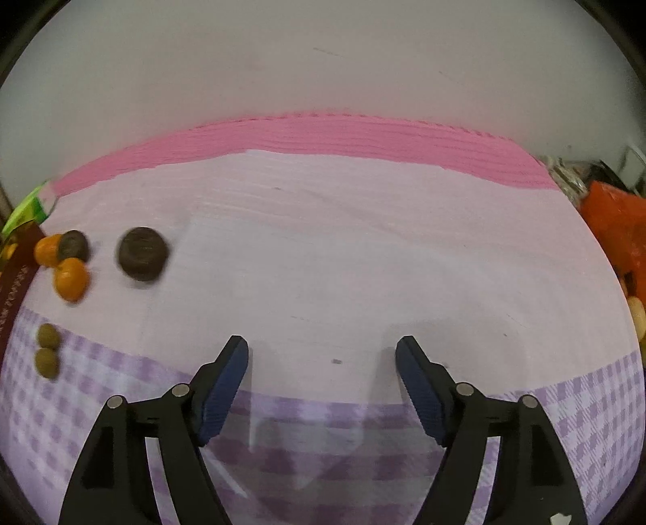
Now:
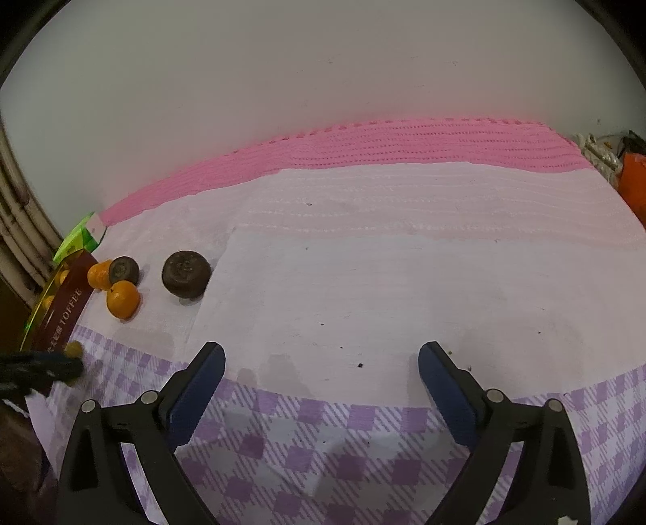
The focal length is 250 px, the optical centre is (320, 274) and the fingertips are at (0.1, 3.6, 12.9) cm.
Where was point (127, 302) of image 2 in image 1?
[76, 283]
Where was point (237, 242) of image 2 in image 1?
[201, 222]
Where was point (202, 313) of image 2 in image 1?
[161, 299]
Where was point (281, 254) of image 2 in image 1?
[249, 239]
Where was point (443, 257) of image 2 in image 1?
[415, 257]
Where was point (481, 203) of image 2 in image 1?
[452, 209]
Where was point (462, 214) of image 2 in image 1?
[434, 218]
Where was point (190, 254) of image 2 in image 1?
[149, 232]
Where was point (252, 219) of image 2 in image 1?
[218, 199]
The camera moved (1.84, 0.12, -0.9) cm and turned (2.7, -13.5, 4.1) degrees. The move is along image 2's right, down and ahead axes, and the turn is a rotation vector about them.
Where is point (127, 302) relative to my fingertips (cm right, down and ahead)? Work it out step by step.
In image 1: (76, 283)
Lens distortion: too large to triangulate
Depth ≈ 18.3 cm
Right of the camera ≈ -18.3 cm
Down from the camera ≈ 2.6 cm
Offset = (right, down, depth) − fingertips = (-18.3, 2.6, 18.3) − (0.1, 3.6, 12.9) = (-18.4, -1.0, 5.4) cm
Between the fingers? no
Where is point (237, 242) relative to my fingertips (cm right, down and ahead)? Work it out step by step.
In image 1: (201, 222)
Lens distortion: too large to triangulate
Depth ≈ 19.7 cm
Right of the camera ≈ -6.9 cm
Down from the camera ≈ -2.7 cm
Offset = (right, down, depth) − fingertips = (-6.9, -2.7, 19.7) − (0.1, 3.6, 12.9) = (-7.0, -6.3, 6.8) cm
Between the fingers? no
